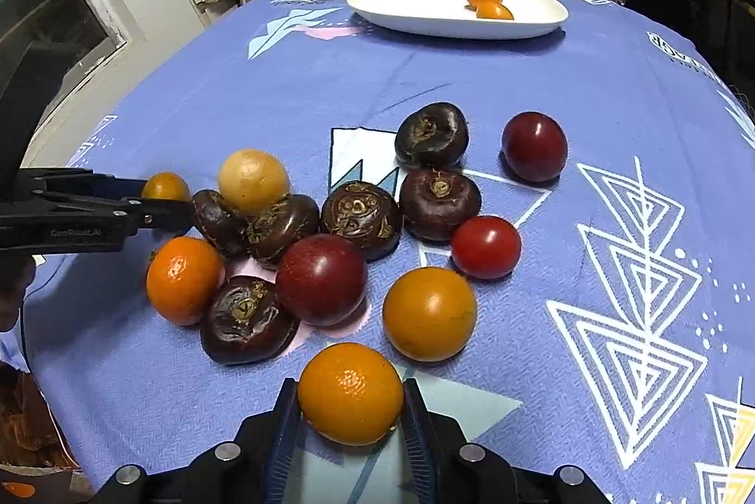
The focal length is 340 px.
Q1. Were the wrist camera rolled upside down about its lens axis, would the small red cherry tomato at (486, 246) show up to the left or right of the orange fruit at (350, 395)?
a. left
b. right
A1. a. left

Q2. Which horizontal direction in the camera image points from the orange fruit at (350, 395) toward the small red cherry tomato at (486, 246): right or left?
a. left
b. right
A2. b. right

